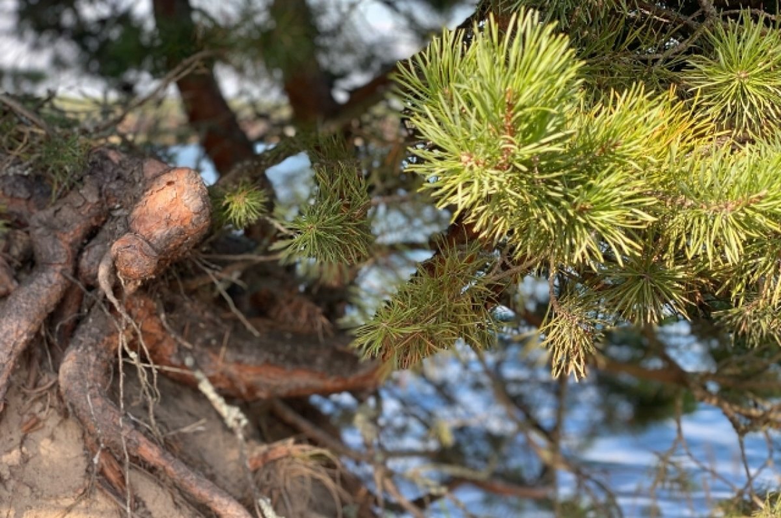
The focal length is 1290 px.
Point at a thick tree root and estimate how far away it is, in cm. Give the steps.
Pixel: (245, 354)
Edges: (130, 314), (374, 385)
Apparent size = √((374 − 130)² + (385 − 314)²) = 254 px
Physical size ≈ 32.8 cm
Distance = focal length × physical size ÷ apparent size = 1290 × 32.8 ÷ 254 = 166.6 cm
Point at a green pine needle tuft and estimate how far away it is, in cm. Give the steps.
Pixel: (433, 312)
Edges: (364, 355), (489, 265)
Apparent size = √((489 − 364)² + (355 − 265)²) = 154 px
Physical size ≈ 15.1 cm
Distance = focal length × physical size ÷ apparent size = 1290 × 15.1 ÷ 154 = 126.5 cm
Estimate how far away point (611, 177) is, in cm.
107.9
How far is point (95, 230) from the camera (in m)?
1.482
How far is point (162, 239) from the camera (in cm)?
133.1
